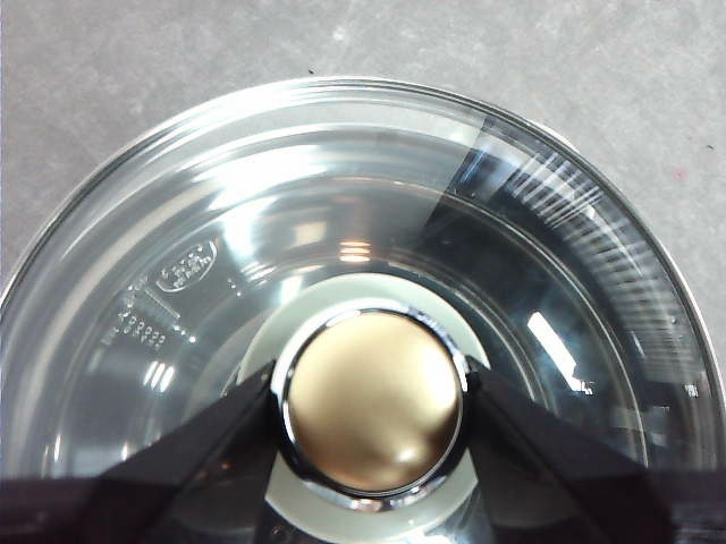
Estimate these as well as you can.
Query: How much distance separates the camera from the spot at pixel (657, 170)?
Result: 36.8 cm
Query: distance from camera to the spot at pixel (491, 277)?
Result: 19.0 cm
Query: Tell me how far into the scene the spot at pixel (64, 68) sits, measured from the camera.
Result: 36.5 cm
Query: How far back from the lens is the spot at pixel (217, 519)?
Result: 8.4 cm
Query: Camera distance of the spot at pixel (583, 364)?
Result: 18.0 cm
Query: Can you tell how far the spot at pixel (133, 306) is from the camera?
Result: 17.3 cm
